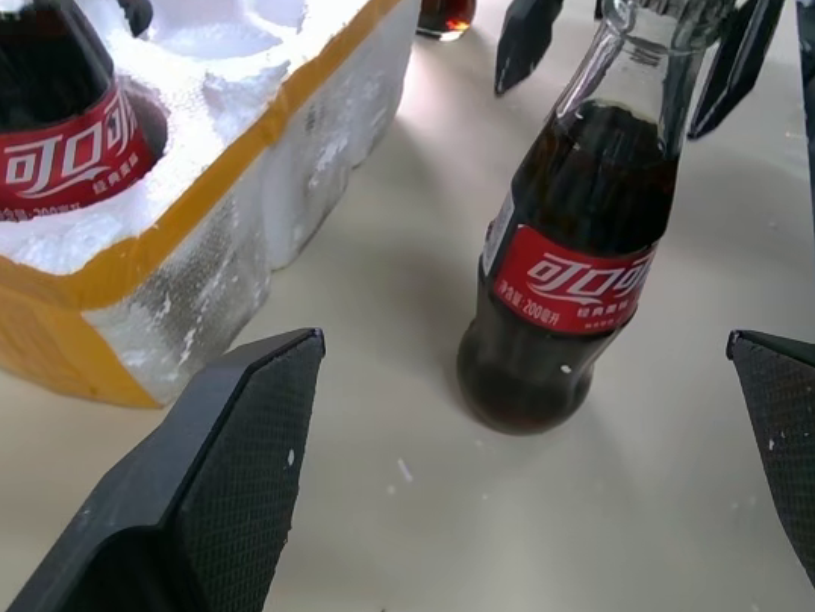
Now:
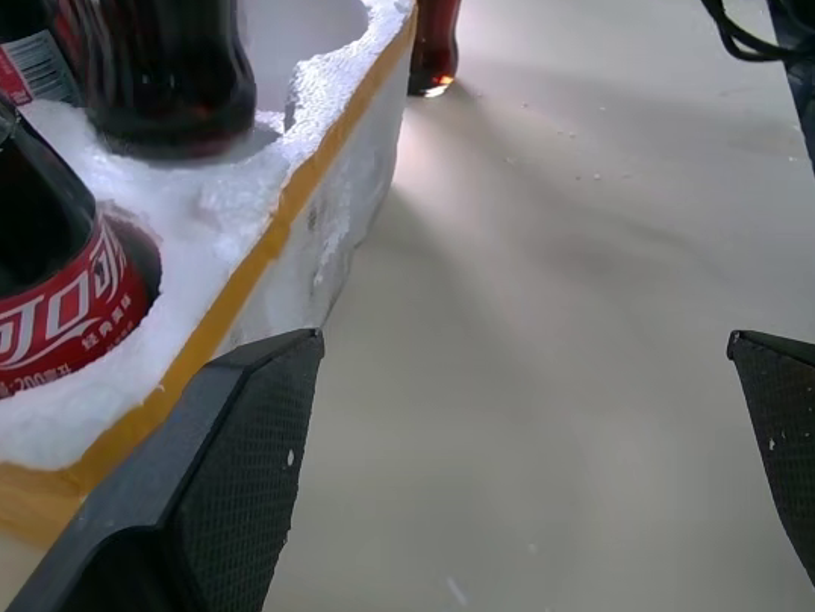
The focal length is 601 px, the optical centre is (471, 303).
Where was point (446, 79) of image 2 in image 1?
[461, 25]
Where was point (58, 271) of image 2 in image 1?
[76, 116]
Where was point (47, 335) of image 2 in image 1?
[63, 173]
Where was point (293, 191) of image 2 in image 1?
[292, 88]
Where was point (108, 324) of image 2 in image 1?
[116, 175]
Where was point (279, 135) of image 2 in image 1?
[287, 40]
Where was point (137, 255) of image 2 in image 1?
[147, 124]
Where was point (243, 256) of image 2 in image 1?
[239, 134]
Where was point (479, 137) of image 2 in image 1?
[486, 82]
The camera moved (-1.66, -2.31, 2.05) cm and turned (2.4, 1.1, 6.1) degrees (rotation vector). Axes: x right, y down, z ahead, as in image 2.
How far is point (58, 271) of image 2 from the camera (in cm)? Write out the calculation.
In image 1: (76, 116)
Lens distortion: small
Corrected for the turn = (76, 116) rotated by (-2.4, -1.1, -6.1) degrees = (47, 184)
Shift in y = 184 - 271 = -87 px
Pixels from centre = 184 - 303 = -119 px
Depth = (focal length * move down - pixels from centre * move ahead) / shift = (601 * (-2.31) - (-119) * 2.05) / (-87) = (-1388.31 - (-243.95)) / (-87) = -1144.36 / (-87) = 13.2 cm
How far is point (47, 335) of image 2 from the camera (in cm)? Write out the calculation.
In image 1: (63, 173)
Lens distortion: small
Corrected for the turn = (63, 173) rotated by (-2.4, -1.1, -6.1) degrees = (38, 242)
Shift in y = 242 - 335 = -93 px
Pixels from centre = 242 - 303 = -61 px
Depth = (focal length * move down - pixels from centre * move ahead) / shift = (601 * (-2.31) - (-61) * 2.05) / (-93) = (-1388.31 - (-125.05)) / (-93) = -1263.26 / (-93) = 13.6 cm
